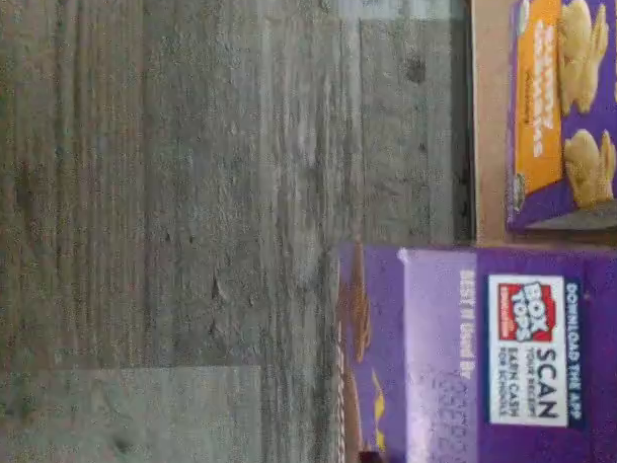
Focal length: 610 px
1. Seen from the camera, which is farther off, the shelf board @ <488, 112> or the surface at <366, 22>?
The surface at <366, 22>
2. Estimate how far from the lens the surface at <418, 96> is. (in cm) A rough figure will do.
Roughly 45 centimeters
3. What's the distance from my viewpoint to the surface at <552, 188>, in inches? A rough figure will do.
Roughly 12 inches
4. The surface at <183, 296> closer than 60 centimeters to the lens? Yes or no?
Yes
